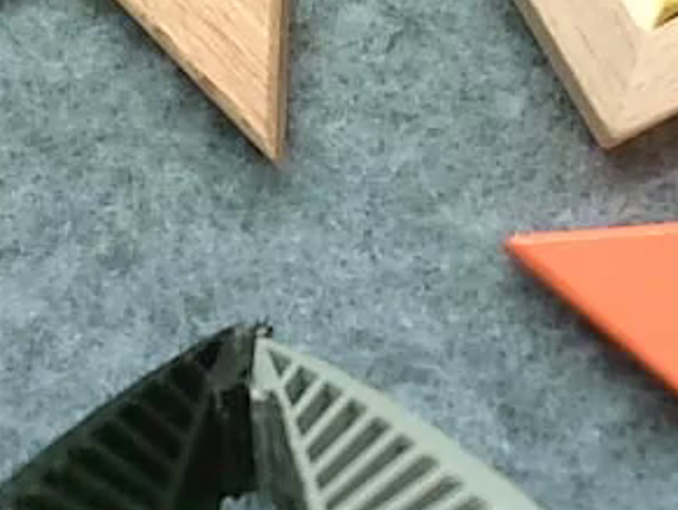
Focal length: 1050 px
The distance between the camera and the spot at <266, 29> comes out to 0.130 m.
The range from the camera to the spot at <520, 36> is 0.136 m.
In this image, the depth of the spot at <655, 154> is roughly 0.134 m.
